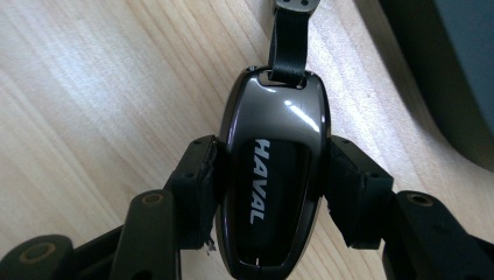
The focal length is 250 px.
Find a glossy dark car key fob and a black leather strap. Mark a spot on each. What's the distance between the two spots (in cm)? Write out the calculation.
Glossy dark car key fob: at (279, 117), depth ~ 8.1 cm
Black leather strap: at (289, 40), depth ~ 7.9 cm
Gap across the image ~ 2.4 cm
Depth gap = 8.1 - 7.9 = 0.2 cm
Distance = sqrt(gap across the image**2 + depth gap**2) = sqrt(2.4**2 + 0.2**2) = 2.4 cm
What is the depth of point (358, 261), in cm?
14.2
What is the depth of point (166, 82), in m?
0.120
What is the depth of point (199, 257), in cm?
14.0
